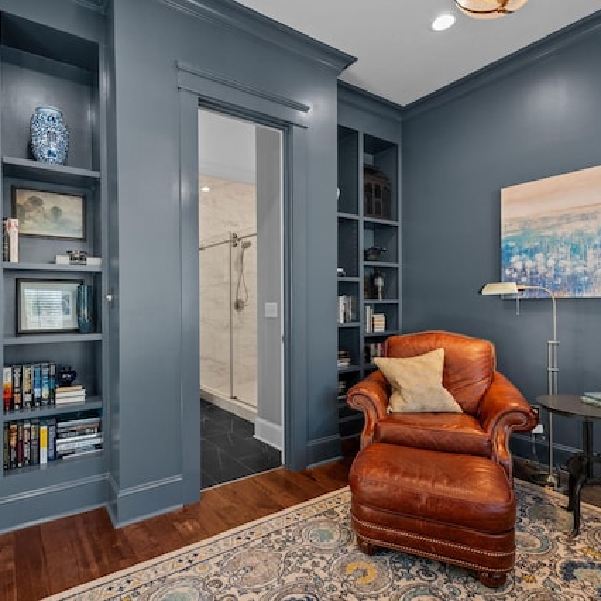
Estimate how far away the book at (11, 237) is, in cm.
231.6
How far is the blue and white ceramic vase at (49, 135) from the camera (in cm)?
236.5
